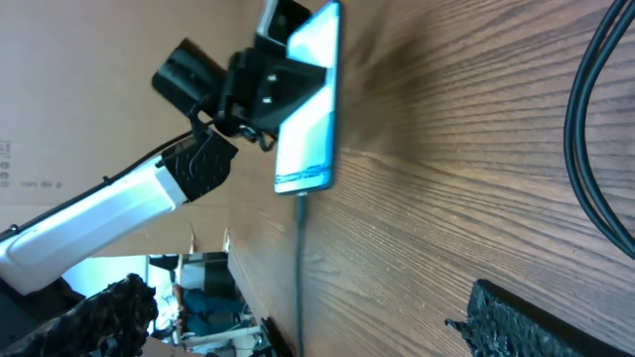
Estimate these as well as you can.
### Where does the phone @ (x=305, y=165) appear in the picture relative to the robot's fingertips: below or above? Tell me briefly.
The phone @ (x=305, y=165) appears above the robot's fingertips in the picture.

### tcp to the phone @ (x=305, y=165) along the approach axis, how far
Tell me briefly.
Still 0.149 m.

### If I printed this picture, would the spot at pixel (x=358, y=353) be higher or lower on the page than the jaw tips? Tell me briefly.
In the picture, the spot at pixel (x=358, y=353) appears lower than the jaw tips.

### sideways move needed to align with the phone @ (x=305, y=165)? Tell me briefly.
0.008 m left, roughly.

